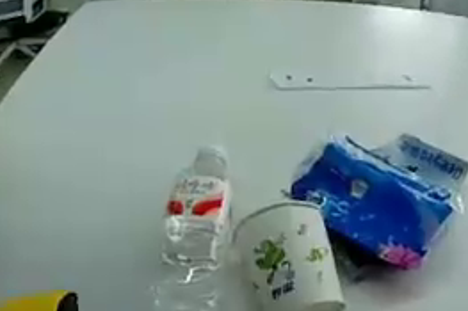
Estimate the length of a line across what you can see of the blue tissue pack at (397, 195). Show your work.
Real span: about 12.8 cm
Opposite edges: (317, 151), (445, 222)
Span in the image = sqrt((445 - 317)^2 + (222 - 151)^2) = 146 px
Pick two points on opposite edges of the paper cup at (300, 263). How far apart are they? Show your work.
Real span: about 6.0 cm
Opposite edges: (250, 280), (331, 253)
Span in the image = sqrt((331 - 250)^2 + (280 - 253)^2) = 85 px
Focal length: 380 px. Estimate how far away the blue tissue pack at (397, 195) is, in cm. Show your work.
Depth = focal length * real span / span in the image = 380 * 12.8 / 146 = 33.3 cm
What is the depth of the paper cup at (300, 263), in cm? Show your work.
Depth = focal length * real span / span in the image = 380 * 6.0 / 85 = 26.8 cm
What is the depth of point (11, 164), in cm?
35.8
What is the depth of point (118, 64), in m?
0.61
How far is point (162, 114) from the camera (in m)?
0.49
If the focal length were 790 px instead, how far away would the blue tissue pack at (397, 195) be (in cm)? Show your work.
Depth = focal length * real span / span in the image = 790 * 12.8 / 146 = 69.3 cm
